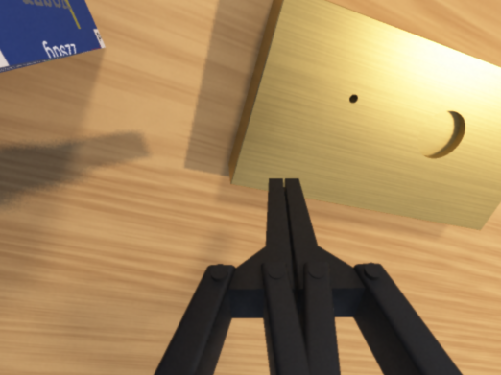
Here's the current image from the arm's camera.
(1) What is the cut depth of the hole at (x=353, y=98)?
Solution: roughly 0.7cm
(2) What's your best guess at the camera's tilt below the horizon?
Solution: roughly 59°
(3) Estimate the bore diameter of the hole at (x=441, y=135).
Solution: roughly 2.9cm
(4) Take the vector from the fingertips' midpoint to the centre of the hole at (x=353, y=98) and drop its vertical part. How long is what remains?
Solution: roughly 5.3cm
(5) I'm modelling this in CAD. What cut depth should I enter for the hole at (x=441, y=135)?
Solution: roughly 0.4cm
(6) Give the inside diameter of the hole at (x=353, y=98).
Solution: roughly 0.5cm
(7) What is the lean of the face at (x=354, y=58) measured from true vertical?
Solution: roughly 90°
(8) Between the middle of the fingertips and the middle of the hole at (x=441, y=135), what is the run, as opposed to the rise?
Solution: roughly 10.2cm
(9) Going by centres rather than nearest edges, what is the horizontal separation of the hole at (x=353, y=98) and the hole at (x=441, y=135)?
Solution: roughly 6.1cm
